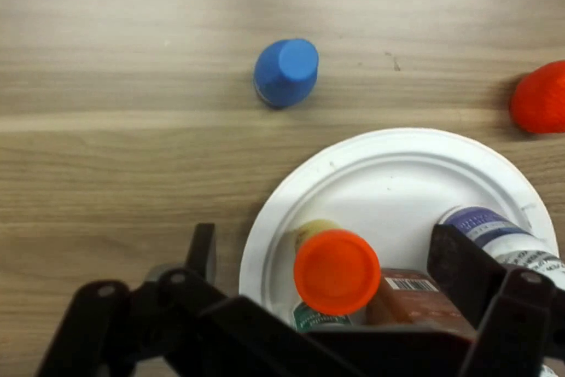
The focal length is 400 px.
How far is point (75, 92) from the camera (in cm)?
27.0
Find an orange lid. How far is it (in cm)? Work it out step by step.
Position in the image: (337, 265)
Edge pixels: (305, 242), (366, 303)
Size in pixels = sqrt((366 - 305)^2 + (303 - 242)^2) = 86 px
Physical size: about 5.1 cm
Distance from the camera = focal length * physical size / size in pixels = 400 * 5.1 / 86 = 23.7 cm
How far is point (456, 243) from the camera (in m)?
0.139
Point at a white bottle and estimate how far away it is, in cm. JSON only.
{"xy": [510, 244], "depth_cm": 21.6}
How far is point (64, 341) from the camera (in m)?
0.089
